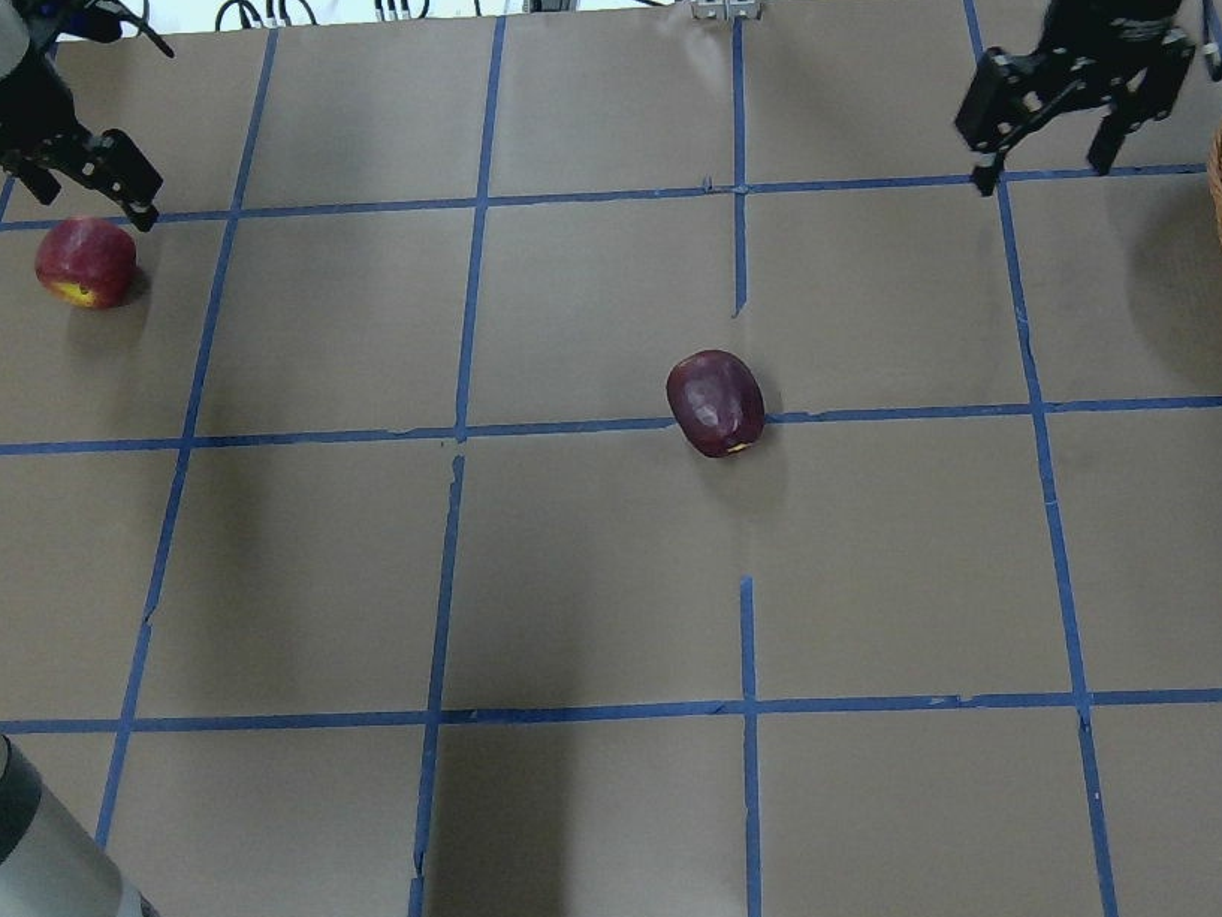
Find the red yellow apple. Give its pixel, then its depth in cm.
(87, 262), 91.1 cm
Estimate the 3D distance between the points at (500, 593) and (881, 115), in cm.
57.2
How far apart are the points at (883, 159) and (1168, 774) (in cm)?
58.3
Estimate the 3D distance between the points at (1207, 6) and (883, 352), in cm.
51.7
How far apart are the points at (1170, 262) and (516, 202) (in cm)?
59.8
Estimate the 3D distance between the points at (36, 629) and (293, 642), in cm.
21.1
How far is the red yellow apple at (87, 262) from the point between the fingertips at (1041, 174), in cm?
79.8
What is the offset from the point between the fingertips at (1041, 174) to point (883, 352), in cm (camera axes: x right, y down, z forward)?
-8.6, 11.2, 16.7
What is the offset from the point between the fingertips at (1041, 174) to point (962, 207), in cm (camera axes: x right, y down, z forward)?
-0.4, -2.6, 22.3
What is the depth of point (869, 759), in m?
0.77
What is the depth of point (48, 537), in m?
0.87
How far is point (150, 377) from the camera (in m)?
0.94
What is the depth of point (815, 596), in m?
0.82
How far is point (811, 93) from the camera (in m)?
1.03
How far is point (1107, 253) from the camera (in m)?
0.94
